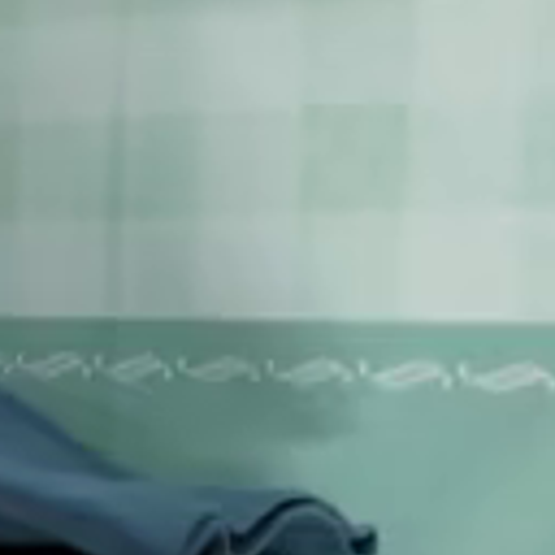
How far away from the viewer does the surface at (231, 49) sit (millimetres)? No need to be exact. 399 mm
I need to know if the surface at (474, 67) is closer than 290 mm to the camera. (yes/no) no
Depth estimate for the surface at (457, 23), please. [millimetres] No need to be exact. 380 mm
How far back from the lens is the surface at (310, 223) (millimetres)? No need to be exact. 385 mm
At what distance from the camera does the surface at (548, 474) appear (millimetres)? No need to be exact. 354 mm
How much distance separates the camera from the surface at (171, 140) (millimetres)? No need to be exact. 400 mm
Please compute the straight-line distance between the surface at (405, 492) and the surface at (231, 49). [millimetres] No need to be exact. 182 mm
